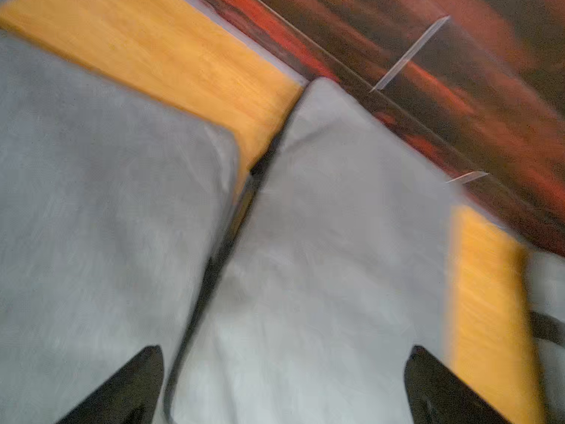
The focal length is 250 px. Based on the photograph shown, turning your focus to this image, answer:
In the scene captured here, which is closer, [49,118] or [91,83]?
[49,118]

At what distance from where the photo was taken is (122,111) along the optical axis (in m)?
0.24

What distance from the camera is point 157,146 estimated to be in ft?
0.79

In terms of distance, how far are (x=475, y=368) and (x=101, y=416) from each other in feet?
1.60

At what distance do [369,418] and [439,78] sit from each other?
380 mm

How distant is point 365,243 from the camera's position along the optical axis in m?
0.29

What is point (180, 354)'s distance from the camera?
197mm

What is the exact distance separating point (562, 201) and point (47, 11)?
75.8 centimetres

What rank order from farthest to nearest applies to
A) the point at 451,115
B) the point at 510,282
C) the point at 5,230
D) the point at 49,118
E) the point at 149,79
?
the point at 510,282 > the point at 451,115 > the point at 149,79 > the point at 49,118 > the point at 5,230

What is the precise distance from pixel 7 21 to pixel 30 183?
0.20 meters

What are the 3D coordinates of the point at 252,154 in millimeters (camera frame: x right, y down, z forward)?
(-38, -70, 322)

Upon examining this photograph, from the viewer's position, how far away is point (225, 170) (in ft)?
0.86

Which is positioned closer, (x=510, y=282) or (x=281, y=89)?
(x=281, y=89)

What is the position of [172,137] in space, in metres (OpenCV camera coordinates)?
(-0.113, -0.072, 0.254)

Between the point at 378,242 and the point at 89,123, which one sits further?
the point at 378,242

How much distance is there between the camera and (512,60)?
299 mm

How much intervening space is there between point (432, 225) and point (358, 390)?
239mm

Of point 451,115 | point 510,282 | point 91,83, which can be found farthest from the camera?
point 510,282

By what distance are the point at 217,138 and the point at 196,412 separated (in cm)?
23.6

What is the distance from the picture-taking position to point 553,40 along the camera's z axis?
0.901 feet

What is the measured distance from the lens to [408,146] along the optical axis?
0.41 metres

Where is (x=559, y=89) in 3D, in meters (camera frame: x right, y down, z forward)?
(0.325, -0.135, 0.306)

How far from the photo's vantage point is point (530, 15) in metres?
0.27
